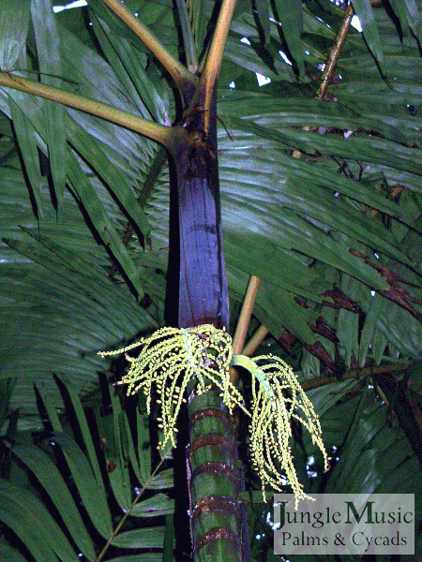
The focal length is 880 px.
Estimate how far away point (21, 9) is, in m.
2.06
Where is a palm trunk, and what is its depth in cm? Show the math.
Location: (193, 313)
Edges: (197, 107), (216, 560)
Size in the image = sqrt((216 - 197)**2 + (560 - 107)**2) = 453 px
Real size ~ 88.0 cm
Distance from the camera = focal length * real size / size in the image = 880 * 88.0 / 453 = 170.9 cm
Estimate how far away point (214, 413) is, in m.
1.66
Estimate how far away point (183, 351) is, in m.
1.70
